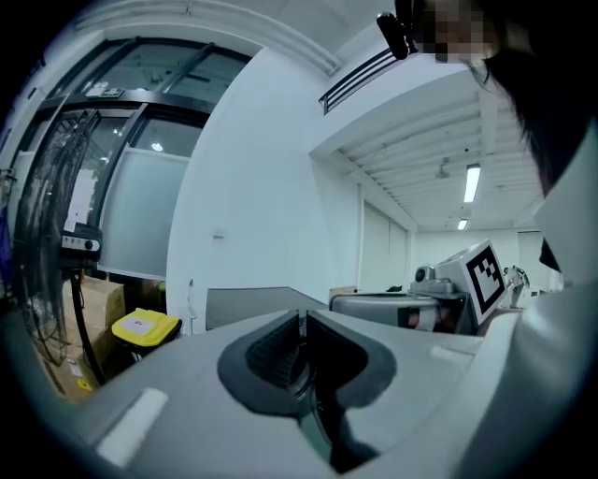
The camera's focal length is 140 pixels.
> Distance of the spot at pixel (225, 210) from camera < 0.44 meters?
nope
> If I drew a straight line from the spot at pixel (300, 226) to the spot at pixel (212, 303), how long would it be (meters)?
around 1.126 meters
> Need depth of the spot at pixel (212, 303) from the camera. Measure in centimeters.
around 57.6 centimeters
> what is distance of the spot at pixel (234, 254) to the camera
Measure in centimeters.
around 112.1 centimeters
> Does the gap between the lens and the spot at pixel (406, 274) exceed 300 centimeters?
yep
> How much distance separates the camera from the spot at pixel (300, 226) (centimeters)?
around 151.9 centimeters
